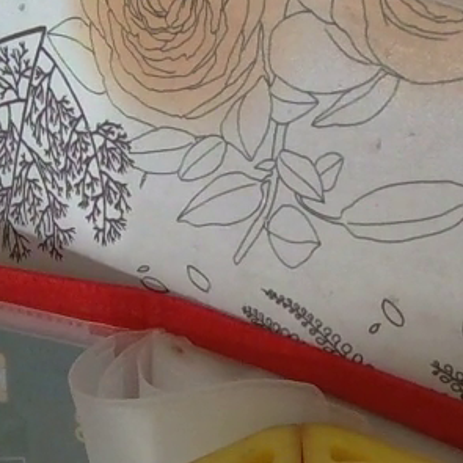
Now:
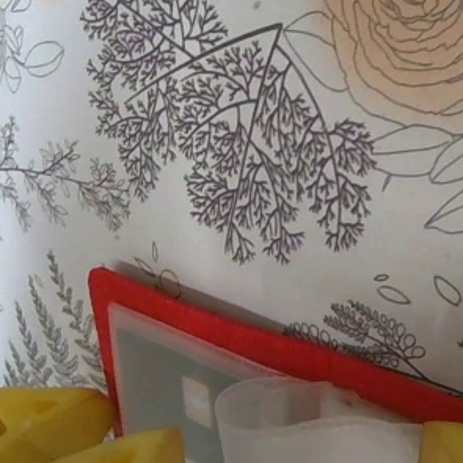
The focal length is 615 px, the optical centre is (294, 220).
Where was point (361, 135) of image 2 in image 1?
[120, 136]
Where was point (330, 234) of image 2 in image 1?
[97, 229]
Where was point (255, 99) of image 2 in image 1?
[24, 99]
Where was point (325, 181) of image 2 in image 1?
[91, 178]
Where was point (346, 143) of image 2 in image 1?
[107, 143]
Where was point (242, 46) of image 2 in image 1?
[10, 46]
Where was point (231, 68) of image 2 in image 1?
[0, 67]
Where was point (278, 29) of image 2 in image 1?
[42, 31]
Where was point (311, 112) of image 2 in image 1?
[75, 112]
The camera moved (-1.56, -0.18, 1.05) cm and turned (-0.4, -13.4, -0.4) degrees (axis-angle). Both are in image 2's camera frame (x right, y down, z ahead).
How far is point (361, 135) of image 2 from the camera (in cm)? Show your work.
Same point in image 1: (120, 136)
Lens distortion: small
With the camera's turn undone = (120, 136) rotated by (0.4, 13.4, 0.4) degrees = (269, 134)
Shift in x = 269 - 361 = -92 px
Pixels from centre = 269 - 294 = -25 px
Depth = (focal length * move right - pixels from centre * move ahead) / shift = (615 * (-1.56) - (-25) * 1.05) / (-92) = (-959.4 - (-26.25)) / (-92) = -933.15 / (-92) = 10.1 cm
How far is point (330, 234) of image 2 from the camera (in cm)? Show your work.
Same point in image 1: (97, 229)
Lens distortion: small
With the camera's turn undone = (97, 229) rotated by (0.4, 13.4, 0.4) degrees = (247, 224)
Shift in x = 247 - 330 = -83 px
Pixels from centre = 247 - 294 = -47 px
Depth = (focal length * move right - pixels from centre * move ahead) / shift = (615 * (-1.56) - (-47) * 1.05) / (-83) = (-959.4 - (-49.35)) / (-83) = -910.05 / (-83) = 11.0 cm
